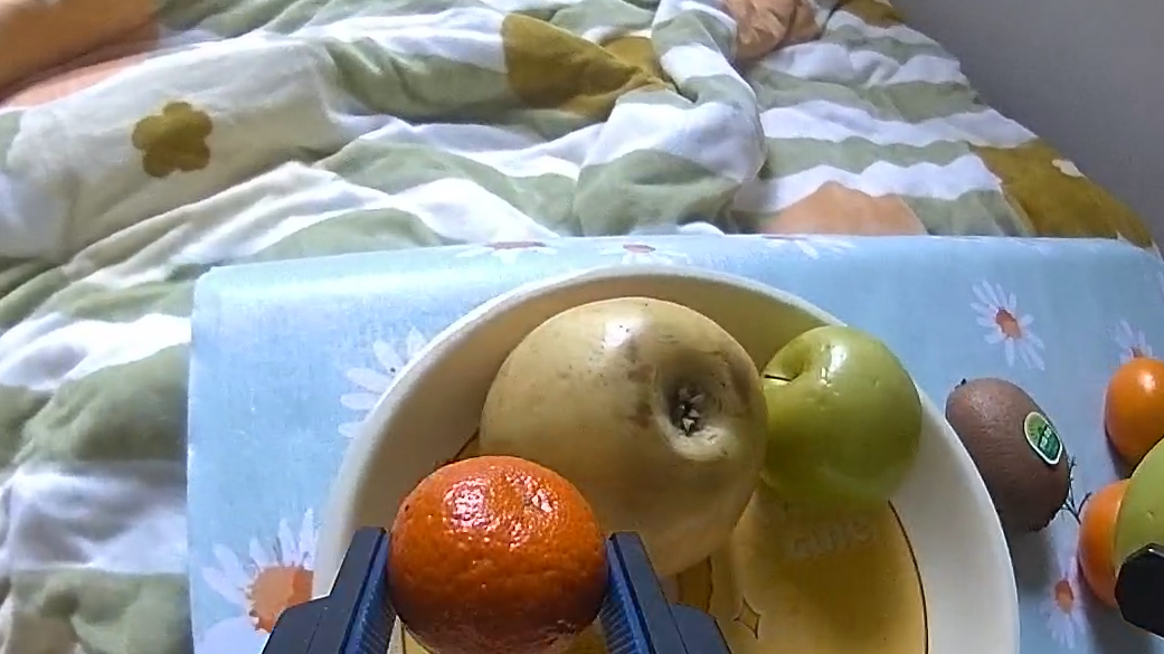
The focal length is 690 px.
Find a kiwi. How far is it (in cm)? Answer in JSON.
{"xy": [1010, 438], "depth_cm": 19.6}
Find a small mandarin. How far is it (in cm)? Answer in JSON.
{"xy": [494, 565], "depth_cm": 10.0}
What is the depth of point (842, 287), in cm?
26.6
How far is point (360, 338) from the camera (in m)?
0.219
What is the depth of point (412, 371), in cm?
17.2
